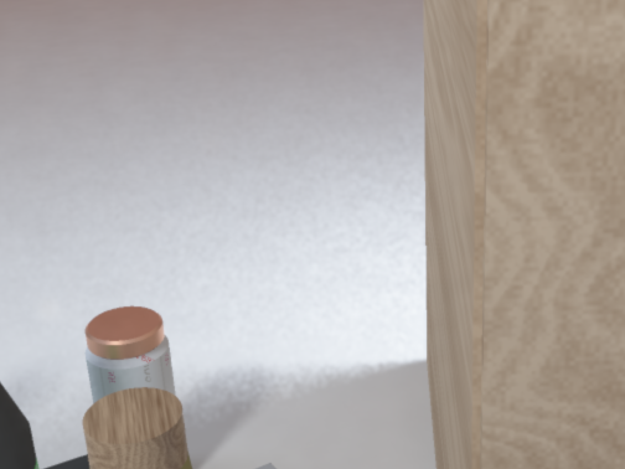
- For this photo, is the spot at pixel column 252, row 13 or the spot at pixel column 208, row 314 closer to the camera?
- The spot at pixel column 208, row 314
- In this picture, how far from the camera is the spot at pixel column 55, row 458?
- Roughly 0.811 metres
- Give me the depth of the spot at pixel column 134, row 393.
- Roughly 0.315 metres
